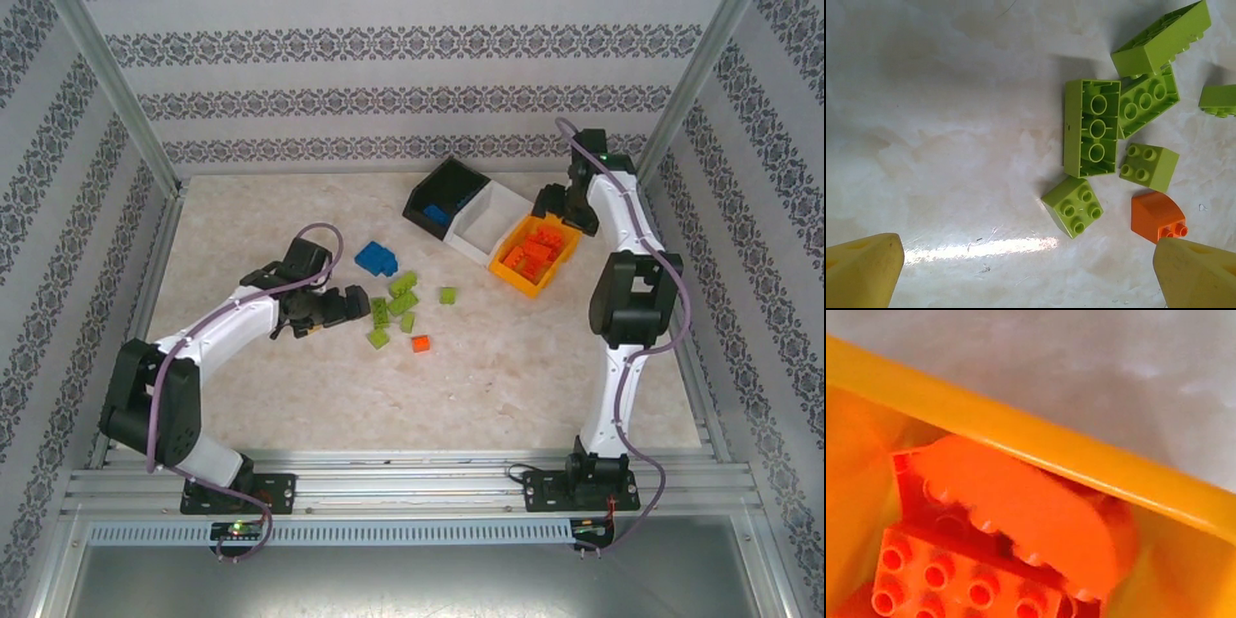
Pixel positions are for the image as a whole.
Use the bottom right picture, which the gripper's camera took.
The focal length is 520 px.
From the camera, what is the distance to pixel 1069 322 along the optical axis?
187mm

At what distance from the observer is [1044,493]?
145 mm

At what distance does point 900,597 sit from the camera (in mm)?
169

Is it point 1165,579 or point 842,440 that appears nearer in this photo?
point 842,440

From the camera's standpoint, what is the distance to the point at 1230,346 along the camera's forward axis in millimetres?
183

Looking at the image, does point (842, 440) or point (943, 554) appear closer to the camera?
point (842, 440)

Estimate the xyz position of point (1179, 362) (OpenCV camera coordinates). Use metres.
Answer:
(0.052, -0.036, 0.185)

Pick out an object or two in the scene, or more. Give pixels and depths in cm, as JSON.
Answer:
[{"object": "orange-yellow bin", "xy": [1050, 442], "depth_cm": 11.6}]

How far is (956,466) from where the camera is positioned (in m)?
0.148

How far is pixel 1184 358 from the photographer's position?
18.5 centimetres

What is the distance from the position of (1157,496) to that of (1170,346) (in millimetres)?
88

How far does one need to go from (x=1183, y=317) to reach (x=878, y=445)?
11.3cm

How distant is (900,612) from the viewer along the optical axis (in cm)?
17.0

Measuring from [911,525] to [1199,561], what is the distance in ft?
0.295

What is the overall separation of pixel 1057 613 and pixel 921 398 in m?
0.085

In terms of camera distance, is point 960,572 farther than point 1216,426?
No

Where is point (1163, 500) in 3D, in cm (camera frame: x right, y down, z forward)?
(2.9, 0.8, 11.5)

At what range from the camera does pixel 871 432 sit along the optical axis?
155 millimetres
